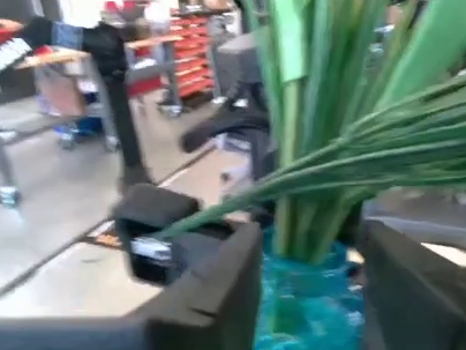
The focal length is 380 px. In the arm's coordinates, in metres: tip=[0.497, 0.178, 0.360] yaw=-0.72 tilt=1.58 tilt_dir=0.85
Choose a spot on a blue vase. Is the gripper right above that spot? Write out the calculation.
Blue vase: pixel (292, 321)
Going straight down, the gripper lands at: (307, 346)
Gap right in the image ≈ -0.005 m
Gap up in the image ≈ 0.005 m
Image right, in the arm's axes = (cos(yaw), sin(yaw)) = (cos(-0.72), sin(-0.72)) = (0.752, -0.659)
Image up, in the arm's axes = (-sin(yaw), cos(yaw)) = (0.659, 0.752)
Move = gap right · image right + gap up · image up = -0.005 · (0.752, -0.659) + 0.005 · (0.659, 0.752) = (0.000, 0.007) m
Goal = tip + move = (0.497, 0.178) + (0.000, 0.007) = (0.497, 0.185) m
Length of the move = √(0.000² + 0.007²) = 0.007 m
Lined up (within 0.02 m)? 0.007 < 0.02, so yes
